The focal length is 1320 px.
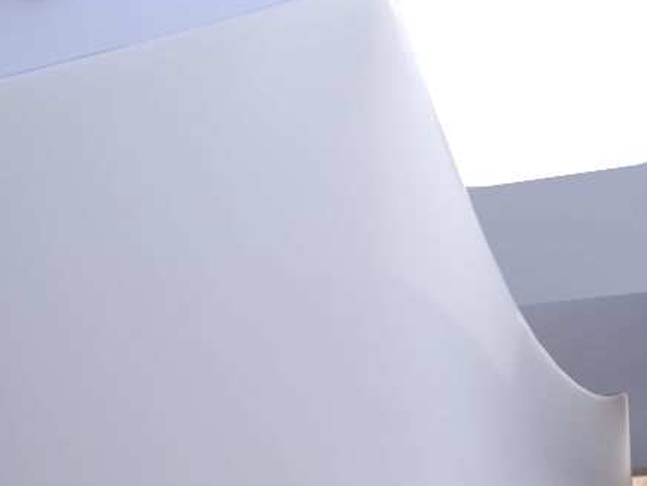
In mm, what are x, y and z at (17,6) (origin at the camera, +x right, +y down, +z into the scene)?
(-489, -377, 2084)

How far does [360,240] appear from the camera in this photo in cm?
51

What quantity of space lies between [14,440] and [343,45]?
20 centimetres

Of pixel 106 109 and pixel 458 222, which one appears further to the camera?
pixel 458 222

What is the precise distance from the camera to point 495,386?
557 millimetres

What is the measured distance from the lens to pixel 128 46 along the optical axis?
1.61ft

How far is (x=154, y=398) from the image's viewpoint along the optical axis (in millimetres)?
513

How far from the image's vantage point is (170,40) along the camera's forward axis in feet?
1.61

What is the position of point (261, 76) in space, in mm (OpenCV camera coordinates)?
(-23, -63, 496)

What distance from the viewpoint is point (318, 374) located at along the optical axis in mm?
513

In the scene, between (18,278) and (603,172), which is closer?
(18,278)

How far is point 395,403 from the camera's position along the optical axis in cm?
52

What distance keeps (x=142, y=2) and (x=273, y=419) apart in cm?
205

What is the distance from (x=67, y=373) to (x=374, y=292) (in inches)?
4.9

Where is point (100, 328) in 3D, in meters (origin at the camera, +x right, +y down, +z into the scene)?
(-0.09, 0.03, 0.51)

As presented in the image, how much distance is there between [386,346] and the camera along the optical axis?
52 centimetres

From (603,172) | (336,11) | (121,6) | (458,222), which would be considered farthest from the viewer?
(121,6)

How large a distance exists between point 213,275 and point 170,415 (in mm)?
58

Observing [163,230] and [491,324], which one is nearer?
[163,230]

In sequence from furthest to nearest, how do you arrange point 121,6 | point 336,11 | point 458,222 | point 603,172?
point 121,6, point 603,172, point 458,222, point 336,11

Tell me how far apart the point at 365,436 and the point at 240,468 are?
5 cm

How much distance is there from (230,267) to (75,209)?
0.06 meters

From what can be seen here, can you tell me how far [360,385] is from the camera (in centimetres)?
52
